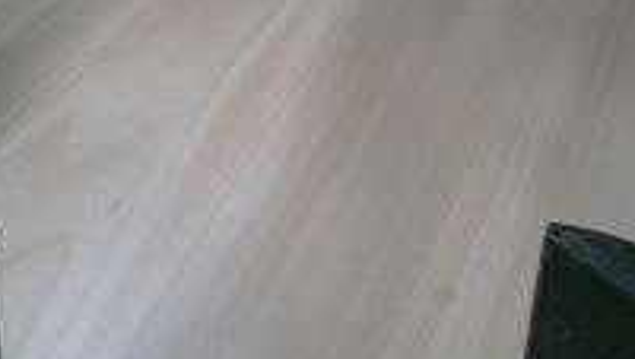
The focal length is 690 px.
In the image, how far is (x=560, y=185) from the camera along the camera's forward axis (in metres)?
0.209

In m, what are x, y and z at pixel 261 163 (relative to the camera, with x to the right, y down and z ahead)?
(-0.016, -0.004, 0.189)

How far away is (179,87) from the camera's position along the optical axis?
0.198 meters

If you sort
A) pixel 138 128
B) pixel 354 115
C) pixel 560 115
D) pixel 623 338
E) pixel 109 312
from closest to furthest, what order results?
pixel 623 338 < pixel 109 312 < pixel 138 128 < pixel 354 115 < pixel 560 115

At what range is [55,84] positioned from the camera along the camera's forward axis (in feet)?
0.620

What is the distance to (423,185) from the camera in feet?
0.647

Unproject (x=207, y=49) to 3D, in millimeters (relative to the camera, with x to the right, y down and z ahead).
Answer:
(-34, -40, 210)

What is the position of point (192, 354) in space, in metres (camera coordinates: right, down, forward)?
(-0.028, 0.039, 0.152)

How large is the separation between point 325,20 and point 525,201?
8.4 cm

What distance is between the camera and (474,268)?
0.184m

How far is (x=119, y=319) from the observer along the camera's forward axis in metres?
0.152

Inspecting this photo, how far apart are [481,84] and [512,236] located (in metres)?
0.056

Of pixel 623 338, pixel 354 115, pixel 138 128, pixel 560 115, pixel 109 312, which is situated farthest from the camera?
pixel 560 115

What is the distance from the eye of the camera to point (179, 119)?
0.627 ft

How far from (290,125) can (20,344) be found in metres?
0.095

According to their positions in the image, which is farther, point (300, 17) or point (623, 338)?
point (300, 17)

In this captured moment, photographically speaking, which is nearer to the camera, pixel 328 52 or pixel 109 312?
pixel 109 312

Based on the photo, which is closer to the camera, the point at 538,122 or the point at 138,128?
the point at 138,128

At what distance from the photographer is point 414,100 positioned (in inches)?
8.52

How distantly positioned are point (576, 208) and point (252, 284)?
0.096 meters

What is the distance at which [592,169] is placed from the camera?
21.5 centimetres

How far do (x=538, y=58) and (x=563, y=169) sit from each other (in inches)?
1.84

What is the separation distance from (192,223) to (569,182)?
10.9 centimetres
